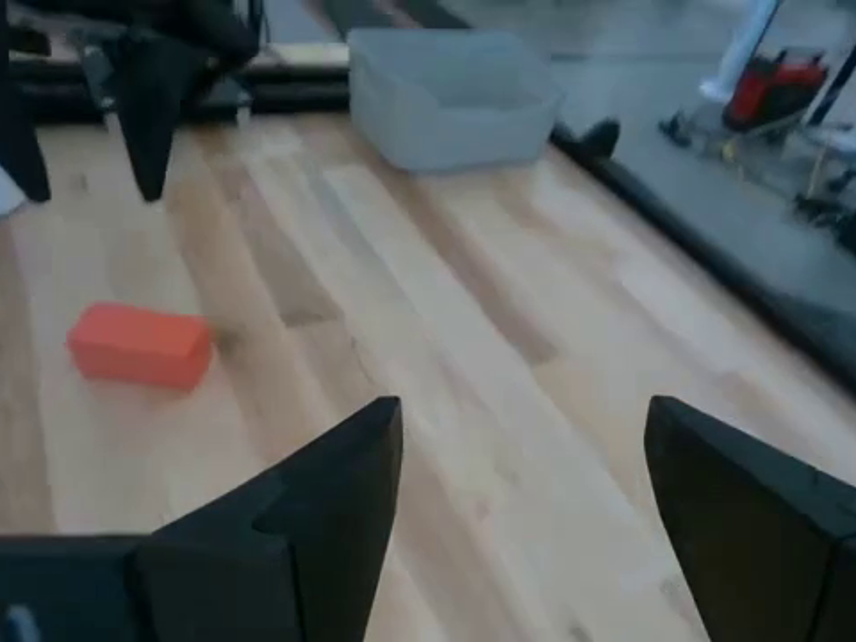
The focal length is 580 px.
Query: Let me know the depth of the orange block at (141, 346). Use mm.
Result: approx. 298mm
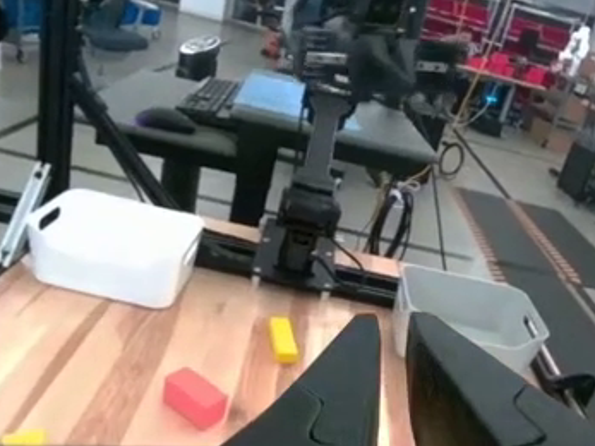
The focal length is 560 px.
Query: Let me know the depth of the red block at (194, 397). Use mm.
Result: approx. 550mm
